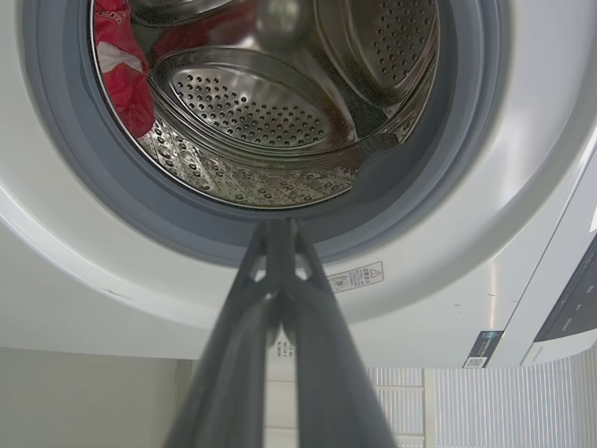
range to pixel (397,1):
555 mm.
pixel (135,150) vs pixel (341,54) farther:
Pixel (341,54).
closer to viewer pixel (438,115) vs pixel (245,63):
Pixel (438,115).
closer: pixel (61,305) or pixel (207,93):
Pixel (61,305).
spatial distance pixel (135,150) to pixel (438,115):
292 mm.
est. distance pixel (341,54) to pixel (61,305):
527 mm.
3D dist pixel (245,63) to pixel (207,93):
90 mm.
